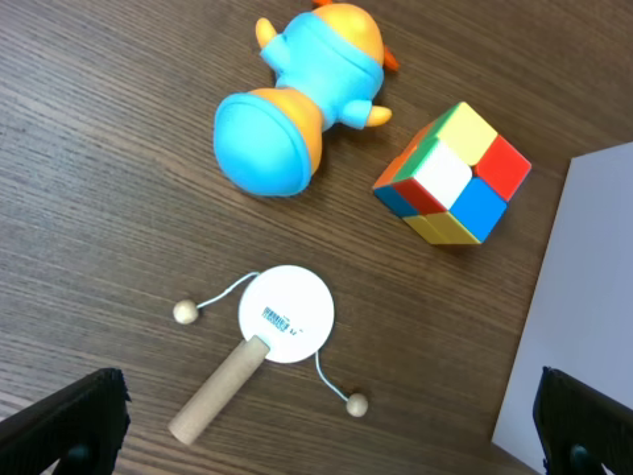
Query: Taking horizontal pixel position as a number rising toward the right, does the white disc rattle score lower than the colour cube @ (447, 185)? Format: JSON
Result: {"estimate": "yes"}
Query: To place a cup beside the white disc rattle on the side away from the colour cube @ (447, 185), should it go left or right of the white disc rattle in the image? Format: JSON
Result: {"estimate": "left"}
